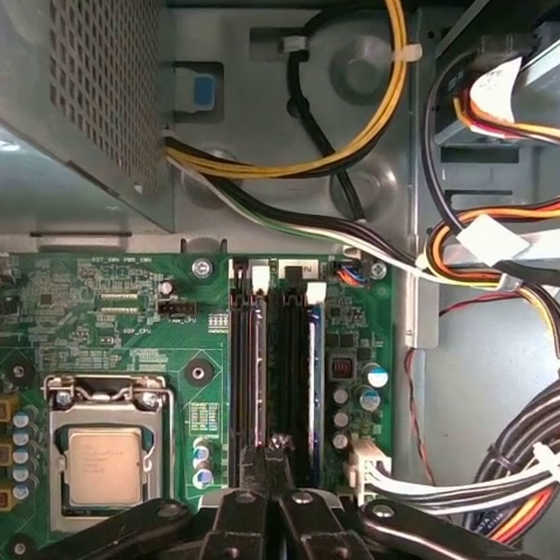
Q1. The green motherboard located at 133,338 won't move. To reach it, does the silver processor go up or down in the image?
A1. Up

Q2. Is the silver processor thinner than 41 millimeters in width?
A2. Yes

Q3. Please say which way the silver processor must be moved horizontally for it to be centred in this photo.
A3. Right

